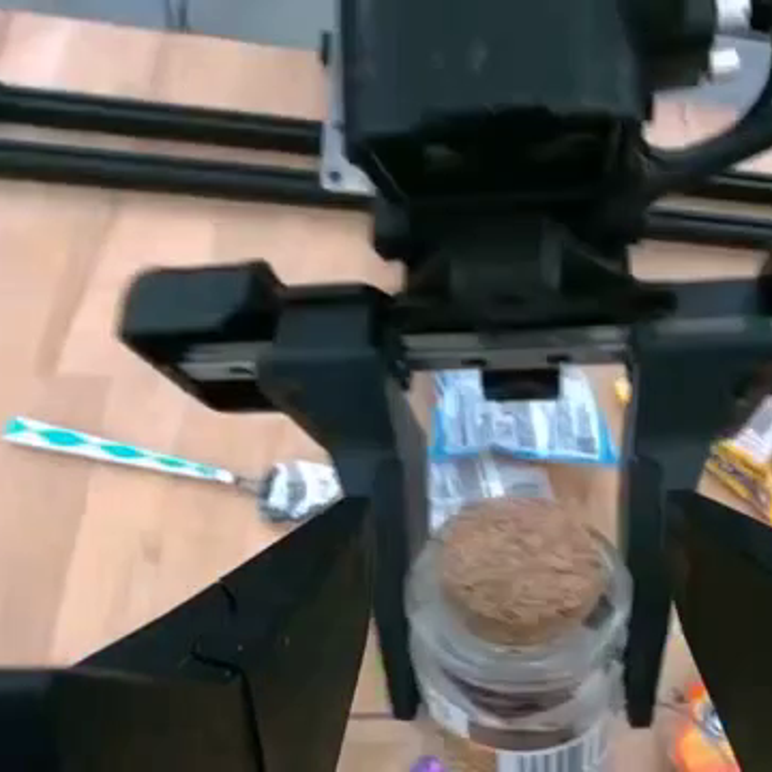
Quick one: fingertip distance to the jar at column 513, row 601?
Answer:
1.4 cm.
